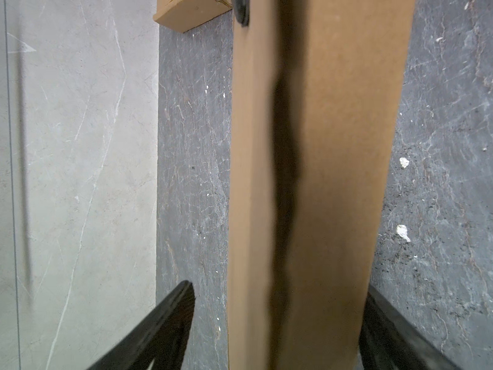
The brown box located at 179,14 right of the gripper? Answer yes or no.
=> no
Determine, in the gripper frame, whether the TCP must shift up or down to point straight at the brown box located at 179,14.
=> up
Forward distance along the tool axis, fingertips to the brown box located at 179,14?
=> about 34.1 cm
